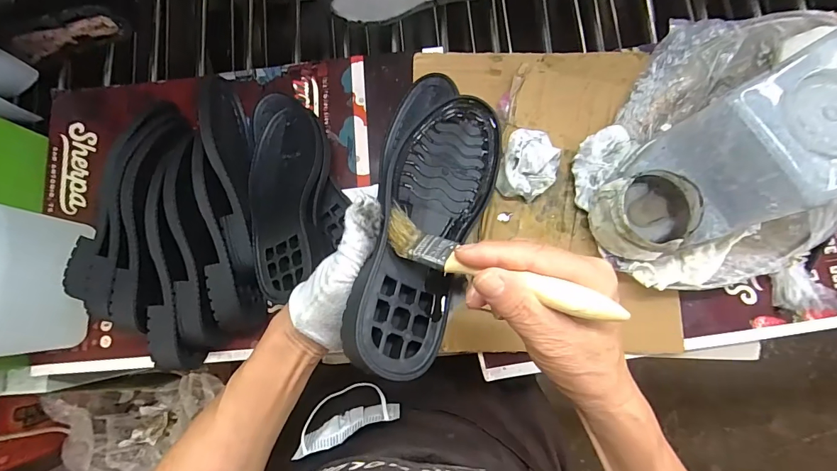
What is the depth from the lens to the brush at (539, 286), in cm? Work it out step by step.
Edges: (388, 217), (624, 321)
Physical size parallel to the image plane ≈ 14.8 cm
Apparent size = √((624 - 388)² + (321 - 217)²) = 258 px
Focal length ≈ 400 px
Depth = focal length · physical size / apparent size = 400 · 14.8 / 258 = 22.9 cm
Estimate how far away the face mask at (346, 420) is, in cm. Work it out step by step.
Edges: (291, 458), (400, 409)
Physical size parallel to the image plane ≈ 10.6 cm
Apparent size = √((400 - 291)² + (458 - 409)²) = 120 px
Depth = focal length · physical size / apparent size = 400 · 10.6 / 120 = 35.3 cm
